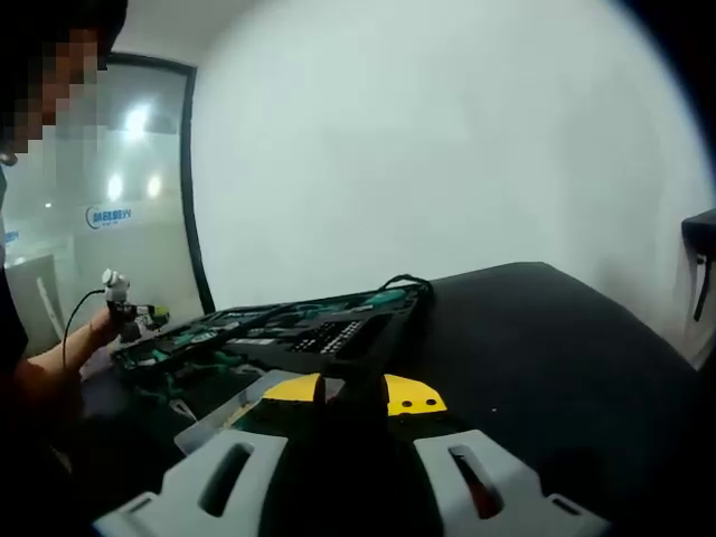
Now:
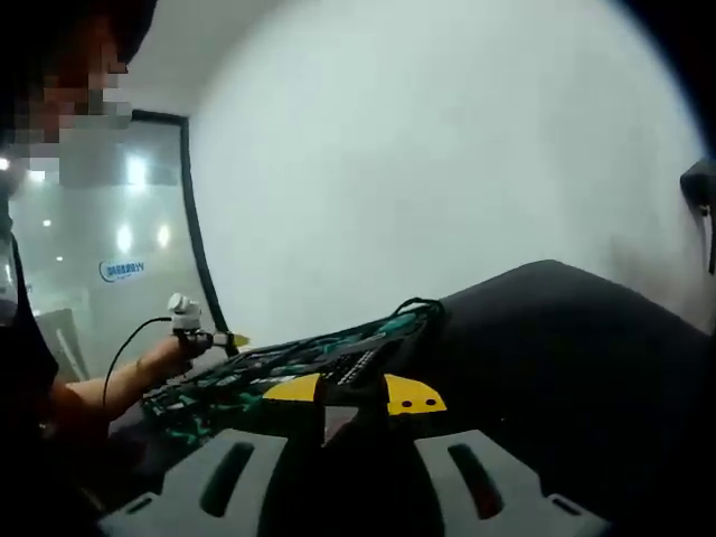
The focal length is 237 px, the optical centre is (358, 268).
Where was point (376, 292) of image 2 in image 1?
[363, 265]
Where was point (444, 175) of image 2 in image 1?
[452, 160]
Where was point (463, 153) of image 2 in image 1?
[475, 143]
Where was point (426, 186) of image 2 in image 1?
[432, 167]
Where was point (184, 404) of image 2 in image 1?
[156, 360]
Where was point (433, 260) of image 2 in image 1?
[426, 241]
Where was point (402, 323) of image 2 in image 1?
[390, 298]
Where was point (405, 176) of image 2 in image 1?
[412, 154]
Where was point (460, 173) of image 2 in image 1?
[468, 162]
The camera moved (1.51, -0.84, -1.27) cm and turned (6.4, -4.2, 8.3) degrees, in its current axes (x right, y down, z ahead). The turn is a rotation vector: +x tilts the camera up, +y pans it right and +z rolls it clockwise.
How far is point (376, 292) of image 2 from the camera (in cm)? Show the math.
In image 1: (363, 265)
Lens distortion: small
Corrected for the turn = (363, 265) rotated by (-6.4, 4.2, -8.3) degrees = (382, 290)
Disparity in x = 382 - 376 = 6 px, too small to triangulate
Estimated depth ≈ 62.6 cm
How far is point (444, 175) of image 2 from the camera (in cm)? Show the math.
In image 1: (452, 160)
Lens distortion: too large to triangulate
Estimated depth ≈ 49.7 cm
